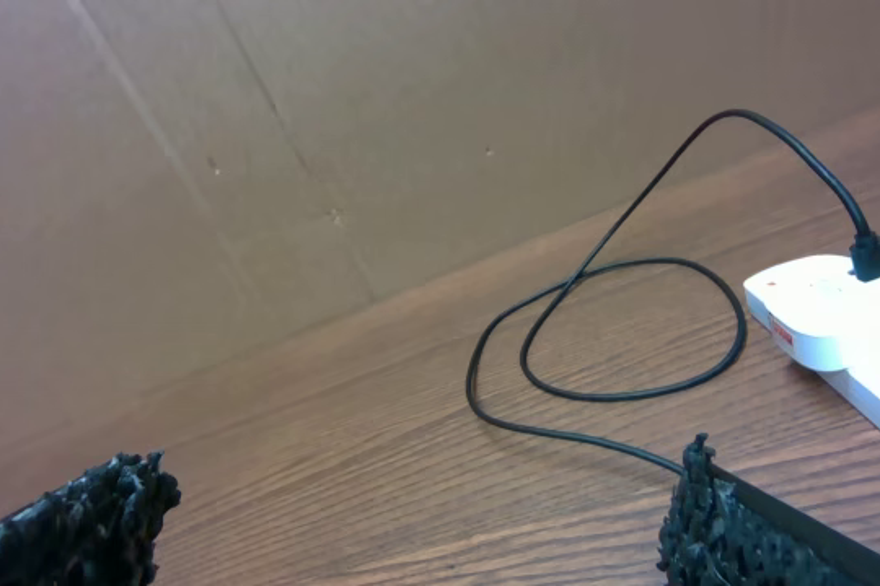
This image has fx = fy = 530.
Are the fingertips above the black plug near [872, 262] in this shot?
No.
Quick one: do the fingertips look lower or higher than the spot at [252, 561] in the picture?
The fingertips are higher in the picture.
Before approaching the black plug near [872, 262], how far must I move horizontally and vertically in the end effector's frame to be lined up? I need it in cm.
It's 21.9 cm to the right and 2.2 cm down.
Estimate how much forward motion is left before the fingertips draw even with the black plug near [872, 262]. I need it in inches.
6.6 in from the fingertips.
